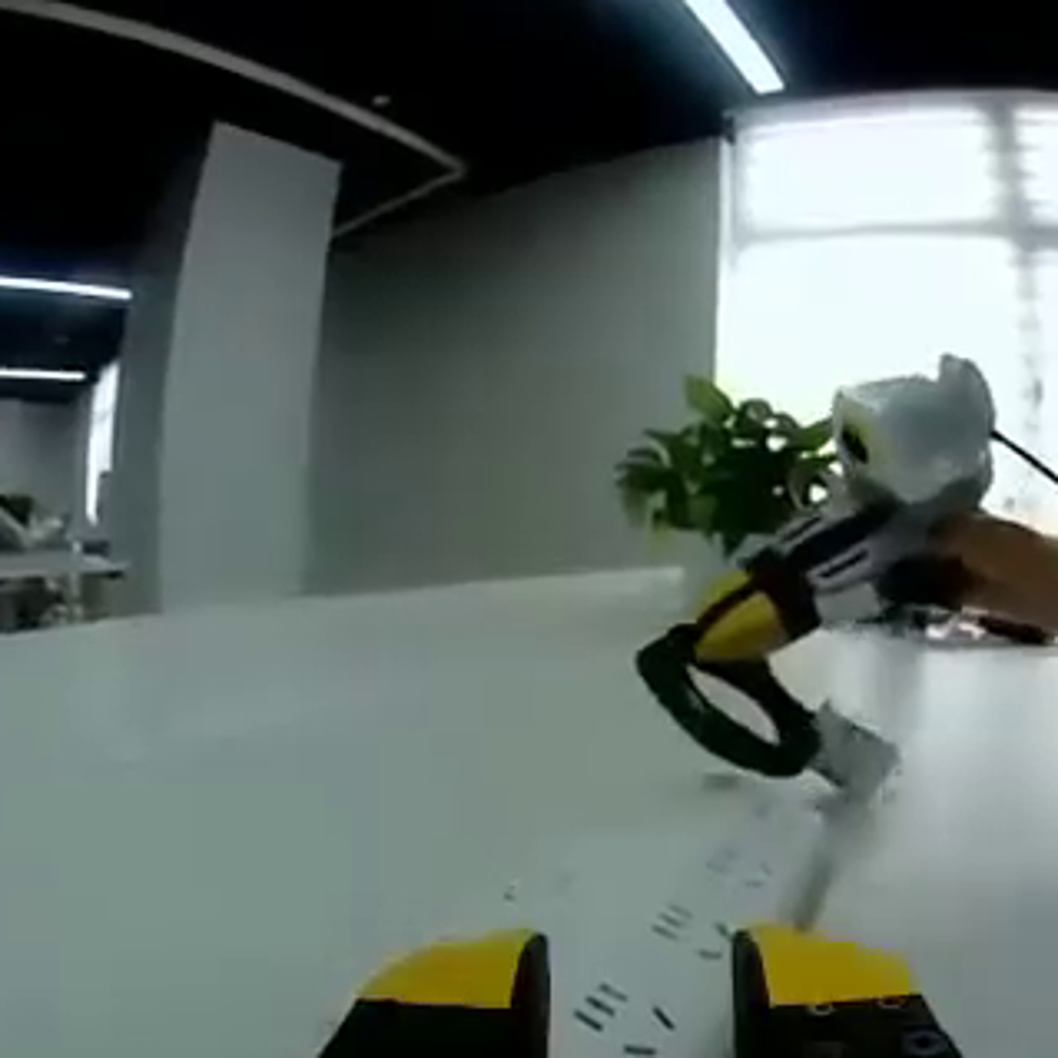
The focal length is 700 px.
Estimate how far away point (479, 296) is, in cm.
294.5
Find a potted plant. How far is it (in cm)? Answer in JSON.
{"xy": [727, 479], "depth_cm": 98.0}
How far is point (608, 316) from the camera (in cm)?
265.7
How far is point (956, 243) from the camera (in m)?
2.01
